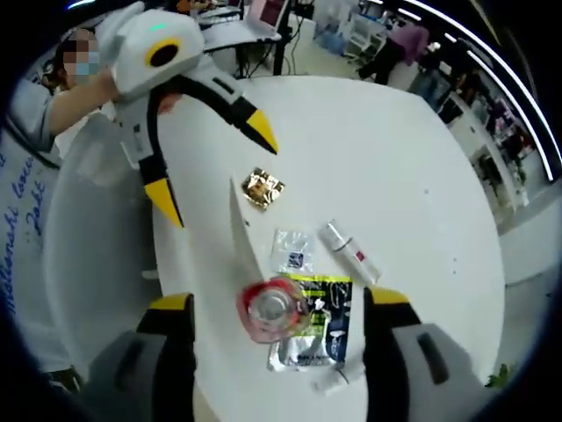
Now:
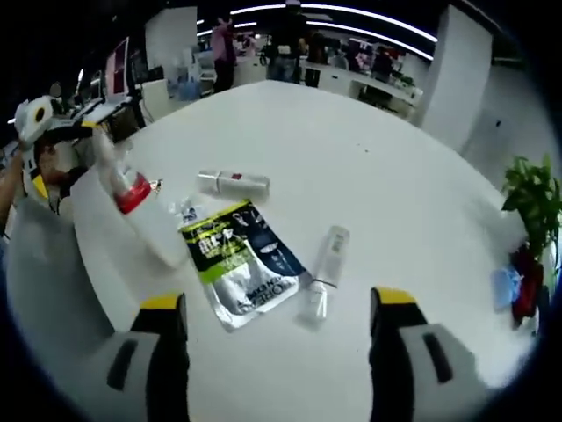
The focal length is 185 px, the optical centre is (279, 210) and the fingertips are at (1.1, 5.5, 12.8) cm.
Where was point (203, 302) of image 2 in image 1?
[265, 344]
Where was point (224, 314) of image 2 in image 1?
[274, 359]
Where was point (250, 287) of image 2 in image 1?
[304, 352]
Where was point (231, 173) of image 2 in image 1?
[357, 248]
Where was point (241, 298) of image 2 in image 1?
[293, 356]
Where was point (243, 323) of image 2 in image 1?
[281, 369]
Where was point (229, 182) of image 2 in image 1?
[351, 257]
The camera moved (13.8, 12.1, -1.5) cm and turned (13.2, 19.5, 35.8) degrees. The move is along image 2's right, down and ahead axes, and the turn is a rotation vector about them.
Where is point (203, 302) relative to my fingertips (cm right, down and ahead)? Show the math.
Match in image 1: (265, 344)
Lens distortion: too large to triangulate
Estimated depth ≈ 18.3 cm
Right of the camera ≈ -8.8 cm
Down from the camera ≈ 10.8 cm
From the fingertips = (right, down, depth) - fingertips = (-8.8, 10.8, 18.3) - (1.1, 5.5, 12.8) = (-9.9, 5.3, 5.5) cm
Between the fingers? no
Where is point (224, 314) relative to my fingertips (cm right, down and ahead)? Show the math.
Match in image 1: (274, 359)
Lens distortion: too large to triangulate
Estimated depth ≈ 17.6 cm
Right of the camera ≈ -6.1 cm
Down from the camera ≈ 11.6 cm
From the fingertips = (right, down, depth) - fingertips = (-6.1, 11.6, 17.6) - (1.1, 5.5, 12.8) = (-7.2, 6.1, 4.8) cm
Between the fingers? no
